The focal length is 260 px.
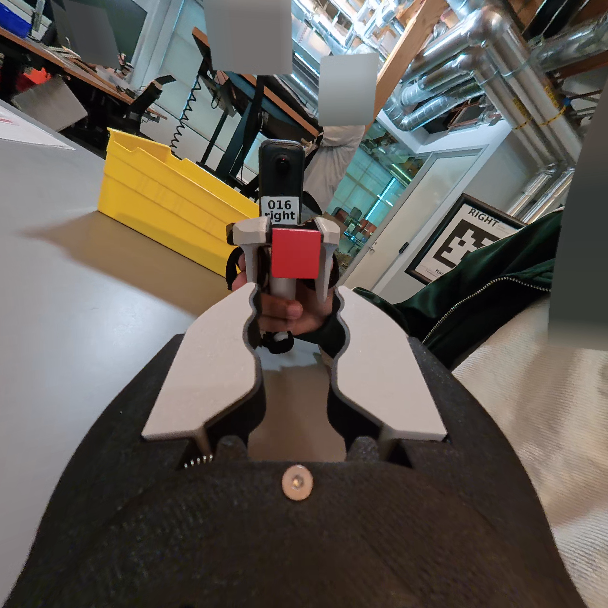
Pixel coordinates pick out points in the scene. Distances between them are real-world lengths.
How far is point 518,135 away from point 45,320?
11.395 ft

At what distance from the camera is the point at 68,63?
2.42 metres

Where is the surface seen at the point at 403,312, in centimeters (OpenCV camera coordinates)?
(15.0, 1.2, 39.2)

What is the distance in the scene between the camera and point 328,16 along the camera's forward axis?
3584 mm

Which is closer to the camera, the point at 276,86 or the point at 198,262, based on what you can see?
the point at 198,262

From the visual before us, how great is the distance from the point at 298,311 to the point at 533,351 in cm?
21.9

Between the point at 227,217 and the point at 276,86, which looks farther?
the point at 276,86

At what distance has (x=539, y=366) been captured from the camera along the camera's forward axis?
23.3cm

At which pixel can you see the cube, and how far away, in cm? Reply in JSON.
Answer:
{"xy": [295, 252], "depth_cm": 13.7}

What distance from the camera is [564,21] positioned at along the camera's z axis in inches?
79.88

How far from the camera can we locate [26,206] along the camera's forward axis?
26.7cm

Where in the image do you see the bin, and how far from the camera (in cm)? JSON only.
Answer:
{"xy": [166, 199], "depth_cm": 34.3}

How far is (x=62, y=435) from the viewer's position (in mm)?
132

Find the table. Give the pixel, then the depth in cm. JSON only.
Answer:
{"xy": [58, 297], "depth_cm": 19.9}

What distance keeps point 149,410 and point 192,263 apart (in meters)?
0.35

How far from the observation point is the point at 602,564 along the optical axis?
0.510 ft

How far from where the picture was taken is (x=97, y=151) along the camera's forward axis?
3024 mm

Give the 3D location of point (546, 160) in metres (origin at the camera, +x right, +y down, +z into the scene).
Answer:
(2.267, -1.338, 2.454)

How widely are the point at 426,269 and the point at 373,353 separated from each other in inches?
37.33

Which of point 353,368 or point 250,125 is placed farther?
point 250,125
